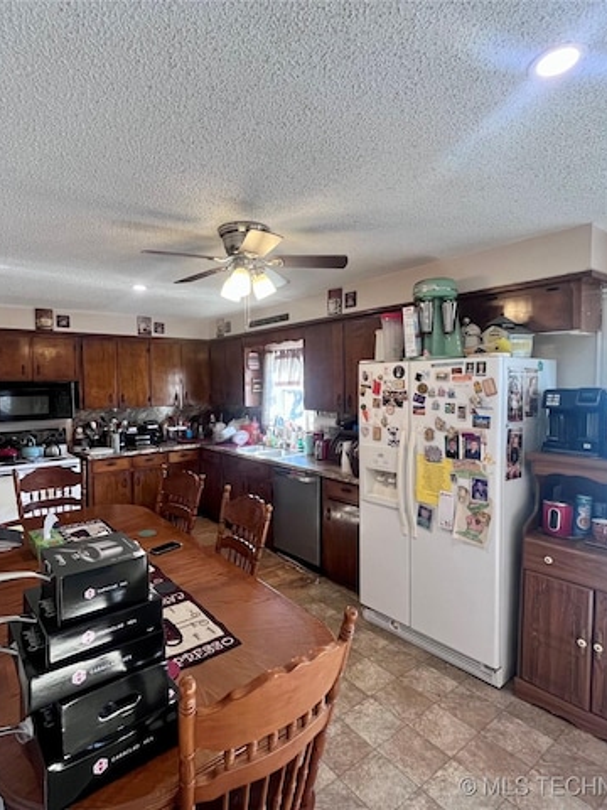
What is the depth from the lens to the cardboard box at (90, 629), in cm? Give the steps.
Edge pixels: (20, 629), (162, 629)
Real span across the line of sight ≈ 30.3 cm
Span in the image = 162 - 20 = 142 px
Focal length ≈ 440 px
Depth = focal length × real span / span in the image = 440 × 30.3 / 142 = 93.9 cm
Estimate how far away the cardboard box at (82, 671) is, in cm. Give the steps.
Edge pixels: (15, 659), (166, 659)
Real span across the line of sight ≈ 30.9 cm
Span in the image = 166 - 15 = 151 px
Depth = focal length × real span / span in the image = 440 × 30.9 / 151 = 90.0 cm
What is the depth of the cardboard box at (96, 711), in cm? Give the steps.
Edge pixels: (38, 738), (174, 683)
Real span across the line of sight ≈ 29.5 cm
Span in the image = √((174 - 38)² + (738 - 683)²) = 147 px
Depth = focal length × real span / span in the image = 440 × 29.5 / 147 = 88.3 cm
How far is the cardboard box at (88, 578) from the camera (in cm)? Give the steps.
Edge pixels: (46, 588), (148, 560)
Real span across the line of sight ≈ 23.3 cm
Span in the image = √((148 - 46)² + (588 - 560)²) = 106 px
Depth = focal length × real span / span in the image = 440 × 23.3 / 106 = 96.7 cm
